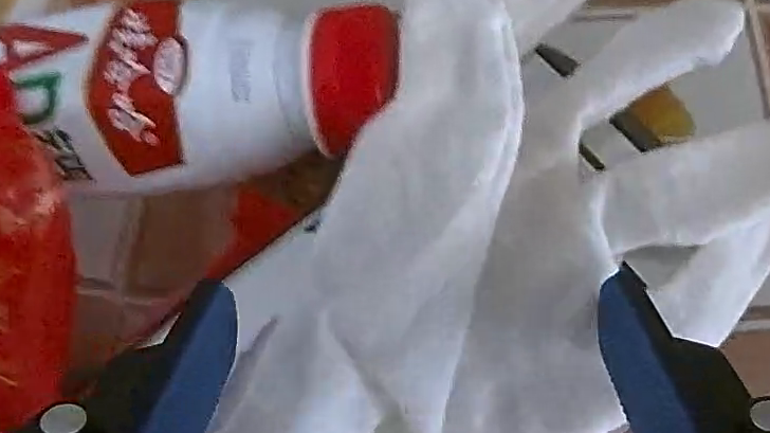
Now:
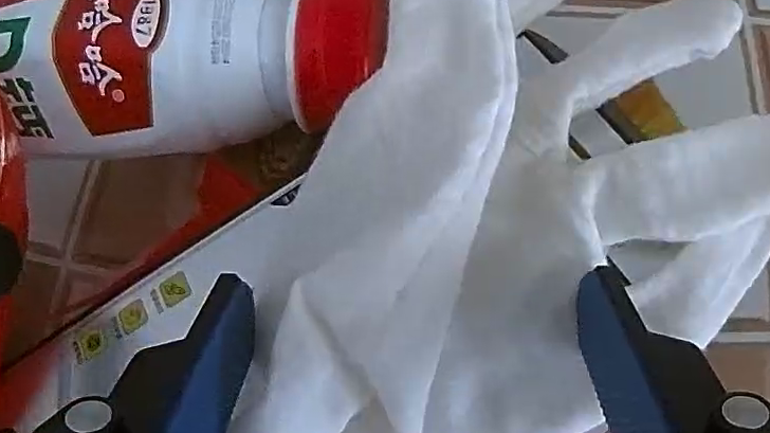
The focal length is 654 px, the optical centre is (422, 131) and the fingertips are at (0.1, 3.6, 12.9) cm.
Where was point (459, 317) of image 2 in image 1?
[475, 332]
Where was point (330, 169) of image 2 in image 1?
[349, 199]
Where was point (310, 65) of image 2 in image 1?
[326, 97]
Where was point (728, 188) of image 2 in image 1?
[733, 193]
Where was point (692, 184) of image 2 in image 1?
[697, 190]
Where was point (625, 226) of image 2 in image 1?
[634, 233]
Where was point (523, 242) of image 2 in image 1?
[535, 256]
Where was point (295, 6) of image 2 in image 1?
[308, 43]
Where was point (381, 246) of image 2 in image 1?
[399, 269]
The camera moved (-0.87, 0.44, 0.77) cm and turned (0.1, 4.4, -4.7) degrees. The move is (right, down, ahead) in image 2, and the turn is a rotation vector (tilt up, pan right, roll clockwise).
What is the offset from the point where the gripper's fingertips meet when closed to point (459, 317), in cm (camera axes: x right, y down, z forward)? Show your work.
Same point in image 1: (475, 332)
Lens distortion: small
Corrected for the turn = (475, 332) rotated by (-0.1, -4.4, 4.7) degrees = (408, 334)
Parallax in x = 408 - 459 = -51 px
Pixels from centre = 408 - 422 = -14 px
Depth = (focal length * move right - pixels from centre * move ahead) / parallax = (654 * (-0.87) - (-14) * 0.77) / (-51) = (-568.98 - (-10.78)) / (-51) = -558.2 / (-51) = 10.9 cm
Right of the camera = (x - centre x) * depth / focal length = (459 - 422) * 10.9 / 654 = 0.6 cm
Down from the camera = (y - centre y) * depth / focal length = (317 - 131) * 10.9 / 654 = 3.1 cm
From the fingertips = (right, down, depth) - fingertips = (0.6, 3.1, 10.9) - (0.1, 3.6, 12.9) = (0.5, -0.5, -2.0) cm
Is that point where the fingertips would close? yes
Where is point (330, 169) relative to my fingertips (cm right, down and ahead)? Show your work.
Same point in image 1: (349, 199)
Lens distortion: small
Corrected for the turn = (349, 199) rotated by (-0.1, -4.4, 4.7) degrees = (292, 193)
Parallax in x = 292 - 330 = -38 px
Pixels from centre = 292 - 422 = -130 px
Depth = (focal length * move right - pixels from centre * move ahead) / parallax = (654 * (-0.87) - (-130) * 0.77) / (-38) = (-568.98 - (-100.1)) / (-38) = -468.88 / (-38) = 12.3 cm
Right of the camera = (x - centre x) * depth / focal length = (330 - 422) * 12.3 / 654 = -1.7 cm
Down from the camera = (y - centre y) * depth / focal length = (169 - 131) * 12.3 / 654 = 0.7 cm
From the fingertips = (right, down, depth) - fingertips = (-1.7, 0.7, 12.3) - (0.1, 3.6, 12.9) = (-1.8, -2.9, -0.6) cm
Is that point where the fingertips would close? no
